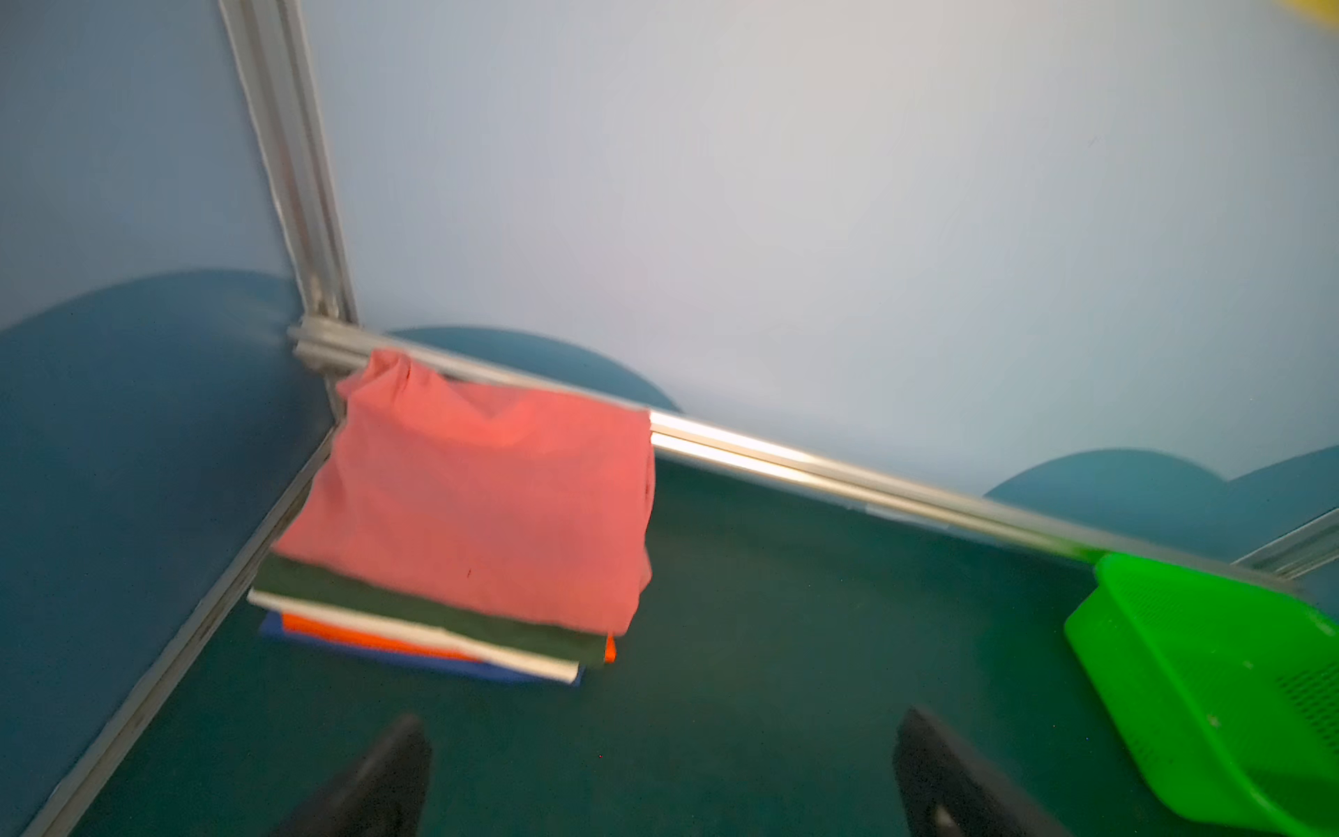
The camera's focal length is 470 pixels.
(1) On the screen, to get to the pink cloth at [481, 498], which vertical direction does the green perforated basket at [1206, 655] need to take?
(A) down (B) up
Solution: B
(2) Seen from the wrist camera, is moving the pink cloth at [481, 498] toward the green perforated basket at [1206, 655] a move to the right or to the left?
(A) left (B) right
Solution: B
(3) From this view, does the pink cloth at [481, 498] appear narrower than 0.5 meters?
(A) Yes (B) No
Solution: A
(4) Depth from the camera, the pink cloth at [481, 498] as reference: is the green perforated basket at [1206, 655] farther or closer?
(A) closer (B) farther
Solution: B
